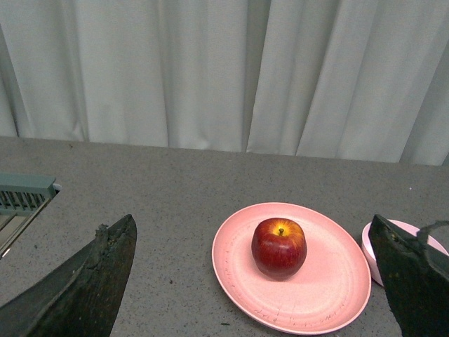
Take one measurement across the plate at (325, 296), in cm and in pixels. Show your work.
True size: about 22.2 cm
Edge pixels: (217, 231), (365, 305)
Apparent size = sqrt((365 - 217)^2 + (305 - 231)^2) = 165 px
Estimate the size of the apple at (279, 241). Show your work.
True size: about 8.2 cm
Edge pixels: (279, 217), (279, 279)
Apparent size = 279 - 217 = 62 px
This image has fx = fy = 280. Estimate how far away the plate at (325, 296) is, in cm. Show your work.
Distance = focal length * true size / apparent size = 280 * 22.2 / 165 = 37.7 cm
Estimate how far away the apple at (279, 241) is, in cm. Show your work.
Distance = focal length * true size / apparent size = 280 * 8.2 / 62 = 37.0 cm
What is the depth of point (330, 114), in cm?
64.0
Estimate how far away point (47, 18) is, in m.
0.58
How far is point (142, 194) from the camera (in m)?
0.56
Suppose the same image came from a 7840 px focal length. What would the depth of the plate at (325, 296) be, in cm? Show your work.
Distance = focal length * true size / apparent size = 7840 * 22.2 / 165 = 1054.8 cm
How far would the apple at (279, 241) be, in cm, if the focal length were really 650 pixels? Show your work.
Distance = focal length * true size / apparent size = 650 * 8.2 / 62 = 86.0 cm
